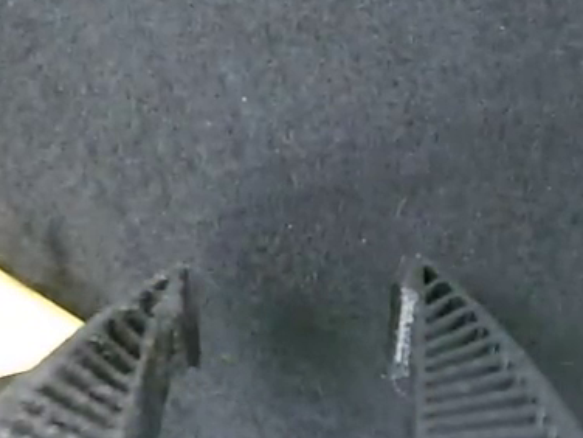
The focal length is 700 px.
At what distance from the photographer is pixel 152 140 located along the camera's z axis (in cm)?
14.5

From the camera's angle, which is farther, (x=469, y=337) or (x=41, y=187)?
(x=41, y=187)

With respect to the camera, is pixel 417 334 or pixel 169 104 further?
pixel 169 104

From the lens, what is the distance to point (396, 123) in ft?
0.478

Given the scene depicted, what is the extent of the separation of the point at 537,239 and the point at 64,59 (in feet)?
0.342

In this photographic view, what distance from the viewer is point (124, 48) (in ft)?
0.477

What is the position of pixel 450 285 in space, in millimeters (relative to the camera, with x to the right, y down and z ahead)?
(26, 11, 119)

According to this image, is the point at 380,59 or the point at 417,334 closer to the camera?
the point at 417,334

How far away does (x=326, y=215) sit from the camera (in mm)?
144

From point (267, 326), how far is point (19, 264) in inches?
2.07

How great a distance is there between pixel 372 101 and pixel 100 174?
59 mm

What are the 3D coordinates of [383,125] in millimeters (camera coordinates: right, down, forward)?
(19, -19, 146)

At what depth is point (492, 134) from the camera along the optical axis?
0.146 m

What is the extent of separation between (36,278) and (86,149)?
0.028 meters

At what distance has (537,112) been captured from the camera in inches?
5.76

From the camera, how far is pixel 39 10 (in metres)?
0.146

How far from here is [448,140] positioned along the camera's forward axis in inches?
5.73

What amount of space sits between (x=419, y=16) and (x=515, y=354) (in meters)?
0.075

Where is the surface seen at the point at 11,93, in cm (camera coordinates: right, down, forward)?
(-5.9, -2.6, 14.5)

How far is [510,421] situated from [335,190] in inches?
2.50

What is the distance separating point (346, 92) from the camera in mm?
146
